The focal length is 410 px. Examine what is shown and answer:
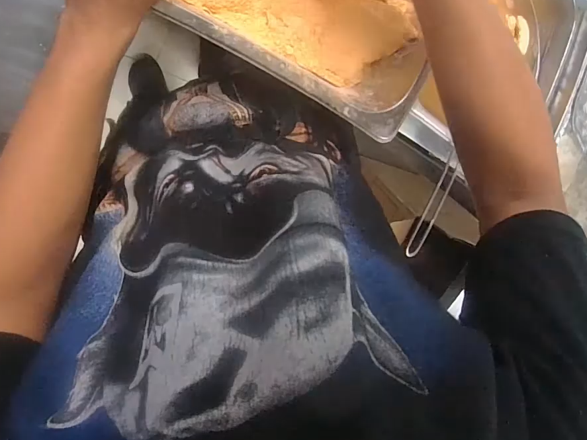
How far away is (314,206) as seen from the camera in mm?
189

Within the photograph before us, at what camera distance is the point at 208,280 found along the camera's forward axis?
150mm

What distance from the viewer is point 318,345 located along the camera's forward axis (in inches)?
4.24

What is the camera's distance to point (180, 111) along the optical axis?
353mm

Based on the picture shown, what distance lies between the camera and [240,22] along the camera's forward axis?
0.389 m

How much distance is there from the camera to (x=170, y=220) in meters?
0.206
